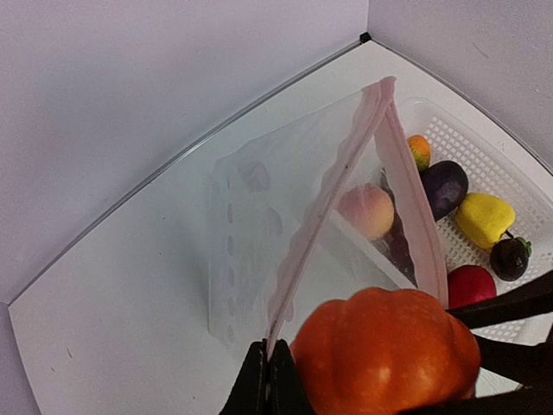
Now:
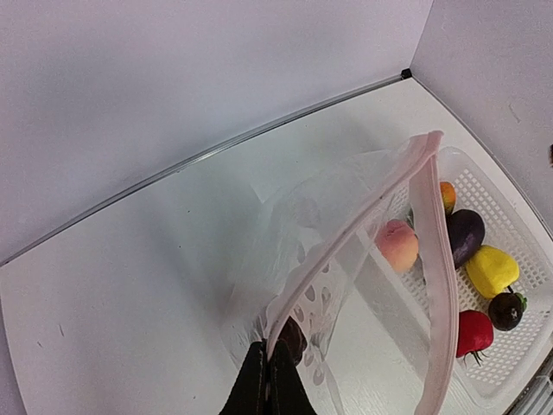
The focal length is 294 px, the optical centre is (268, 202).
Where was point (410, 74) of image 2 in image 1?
[369, 37]
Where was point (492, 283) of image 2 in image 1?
[486, 231]
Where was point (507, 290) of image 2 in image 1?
[506, 237]
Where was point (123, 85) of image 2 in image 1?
[76, 112]
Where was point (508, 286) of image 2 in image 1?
[506, 232]
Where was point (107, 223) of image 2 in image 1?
[95, 244]
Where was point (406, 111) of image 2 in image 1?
[369, 74]
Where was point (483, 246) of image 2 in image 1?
[469, 195]
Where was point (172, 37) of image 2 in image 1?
[109, 57]
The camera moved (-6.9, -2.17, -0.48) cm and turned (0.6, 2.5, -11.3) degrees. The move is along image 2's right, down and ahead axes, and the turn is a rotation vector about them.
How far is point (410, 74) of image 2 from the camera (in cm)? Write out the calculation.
In image 1: (369, 37)
Lens distortion: too large to triangulate
Depth ≈ 68.4 cm
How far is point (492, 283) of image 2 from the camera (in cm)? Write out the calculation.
In image 1: (486, 231)
Lens distortion: too large to triangulate
Depth ≈ 35.5 cm
